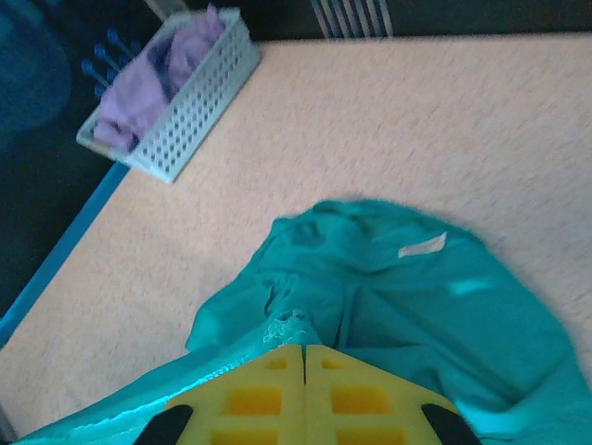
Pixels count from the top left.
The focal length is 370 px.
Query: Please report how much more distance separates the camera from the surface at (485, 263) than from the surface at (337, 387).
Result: 23.6 centimetres
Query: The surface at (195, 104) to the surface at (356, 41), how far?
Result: 26.2 centimetres
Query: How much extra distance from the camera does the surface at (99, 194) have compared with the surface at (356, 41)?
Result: 13.6 centimetres
